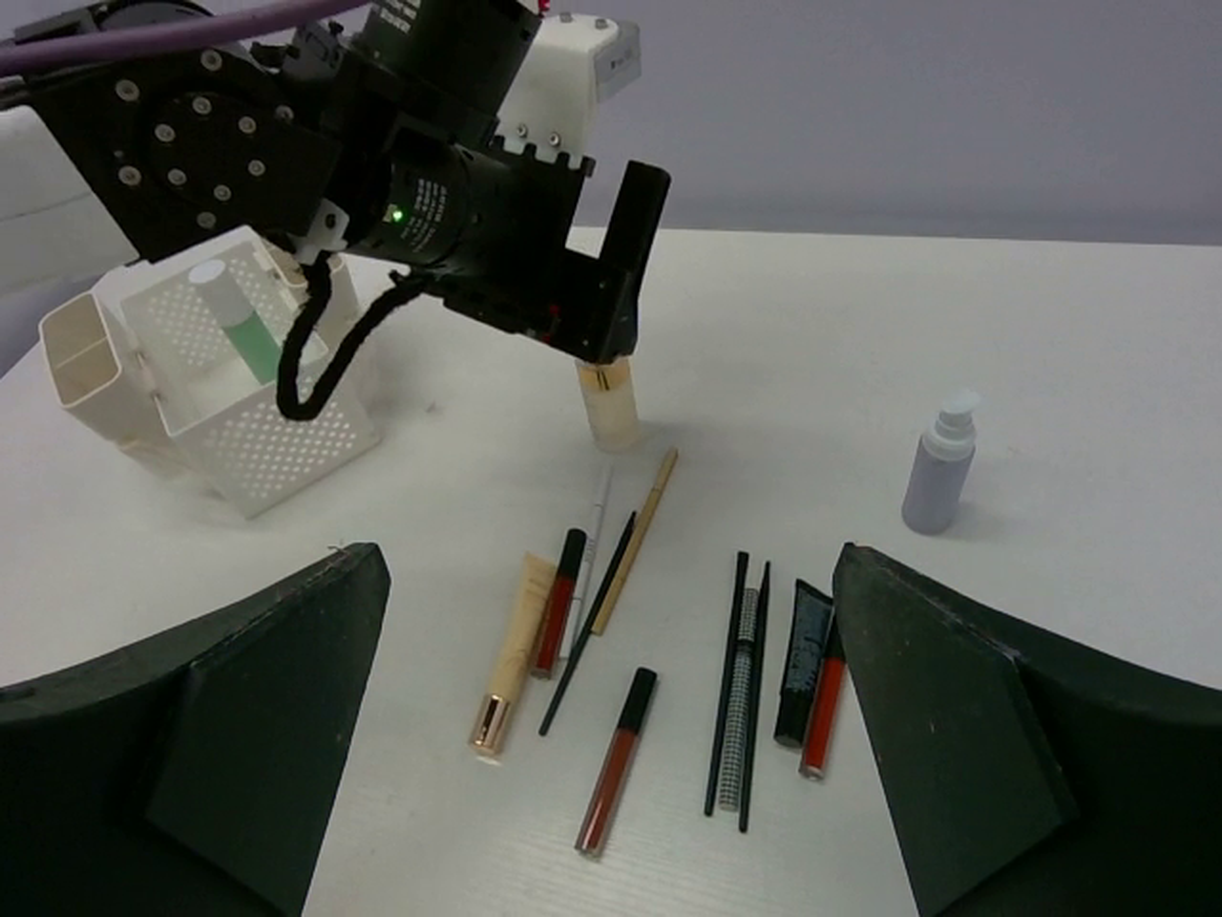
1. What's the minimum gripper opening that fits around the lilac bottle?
0.030 m.
